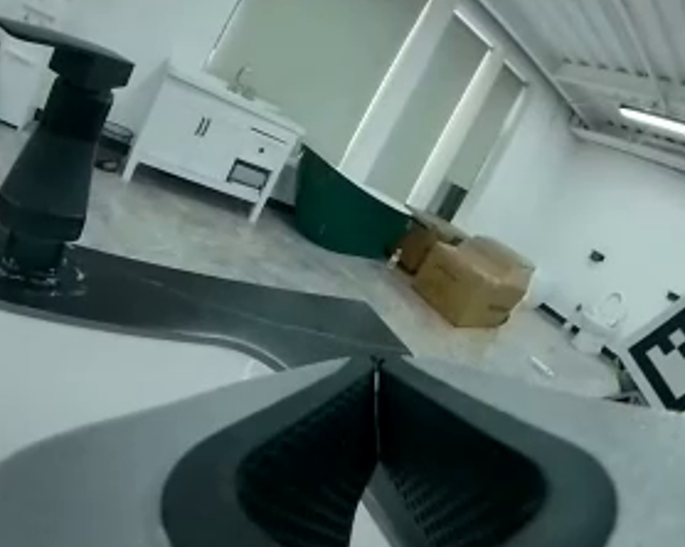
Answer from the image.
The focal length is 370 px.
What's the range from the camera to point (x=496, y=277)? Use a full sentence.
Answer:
The camera is separated from point (x=496, y=277) by 286.0 centimetres.
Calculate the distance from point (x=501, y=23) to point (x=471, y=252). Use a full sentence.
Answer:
In the real scene, point (x=501, y=23) and point (x=471, y=252) are separated by 261.9 centimetres, point to point.
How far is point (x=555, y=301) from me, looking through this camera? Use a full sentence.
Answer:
The distance between the lens and point (x=555, y=301) is 473.1 centimetres.
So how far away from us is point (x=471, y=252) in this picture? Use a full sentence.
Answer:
The distance from the camera to point (x=471, y=252) is 311.3 centimetres.
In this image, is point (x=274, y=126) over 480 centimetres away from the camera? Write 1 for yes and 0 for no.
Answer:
0
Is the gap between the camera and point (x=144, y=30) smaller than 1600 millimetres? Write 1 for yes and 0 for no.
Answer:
0
